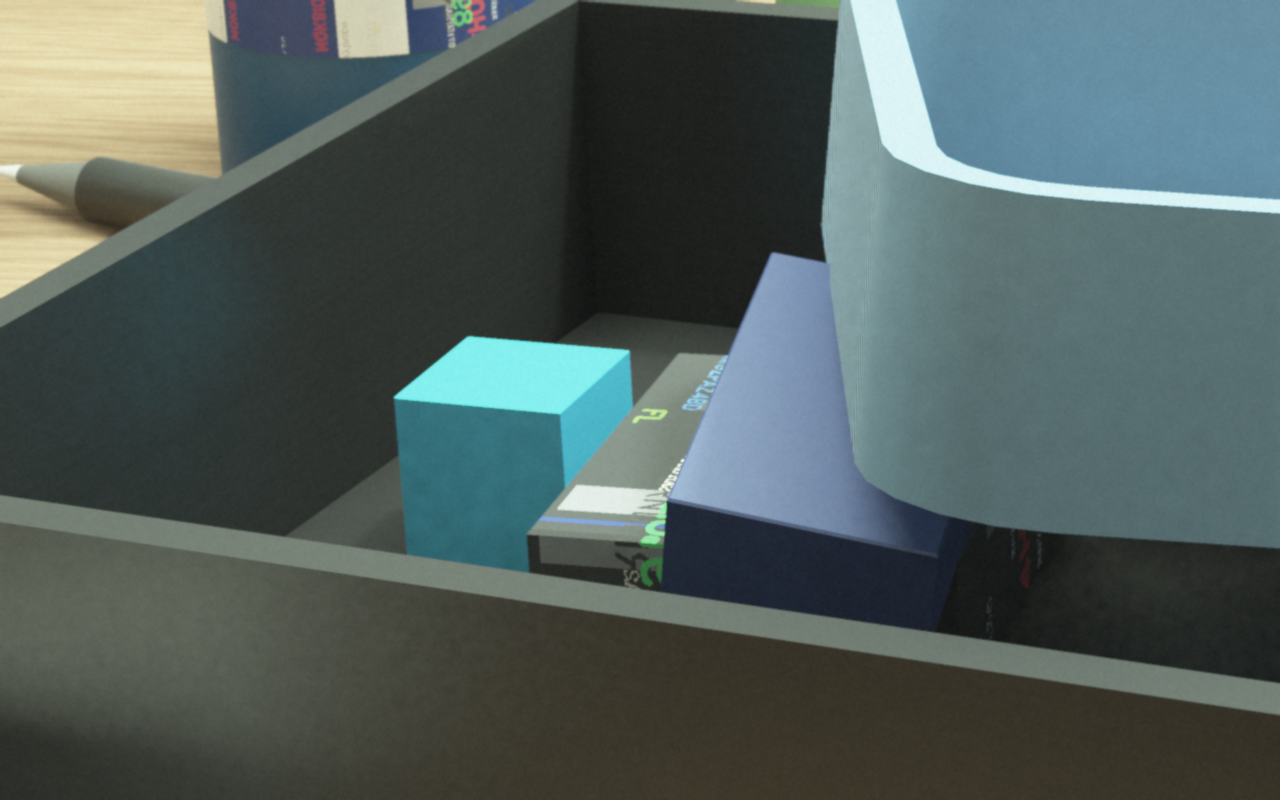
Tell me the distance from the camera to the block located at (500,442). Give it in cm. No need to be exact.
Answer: 73 centimeters
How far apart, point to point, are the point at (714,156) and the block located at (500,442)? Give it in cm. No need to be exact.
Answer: 14 centimeters
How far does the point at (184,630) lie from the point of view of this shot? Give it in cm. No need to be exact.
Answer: 58 centimeters
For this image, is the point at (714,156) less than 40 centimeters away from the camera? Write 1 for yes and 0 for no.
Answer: 0
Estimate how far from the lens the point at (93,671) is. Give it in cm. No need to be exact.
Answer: 59 centimeters
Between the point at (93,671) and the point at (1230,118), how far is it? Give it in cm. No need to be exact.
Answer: 26 centimeters
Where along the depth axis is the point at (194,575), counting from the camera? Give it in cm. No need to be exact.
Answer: 58 centimeters
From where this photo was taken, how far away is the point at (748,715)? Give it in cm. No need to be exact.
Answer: 54 centimeters
